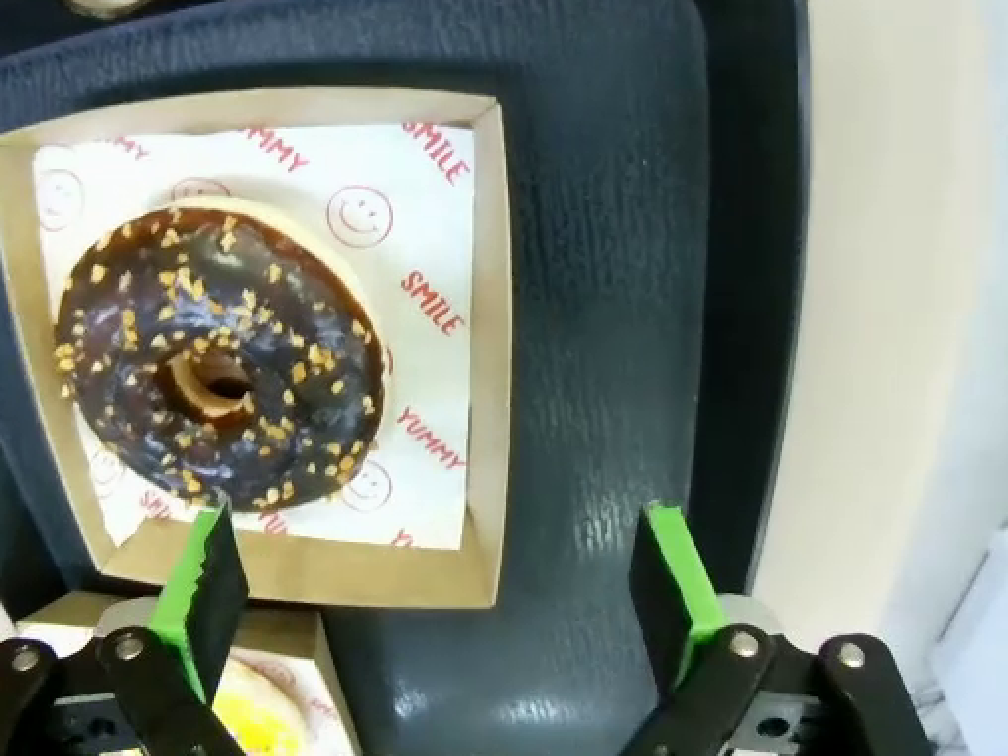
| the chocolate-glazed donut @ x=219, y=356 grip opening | 90 millimetres |
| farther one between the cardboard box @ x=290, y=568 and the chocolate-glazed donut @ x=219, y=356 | The cardboard box |
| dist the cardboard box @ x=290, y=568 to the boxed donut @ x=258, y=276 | 103 millimetres |
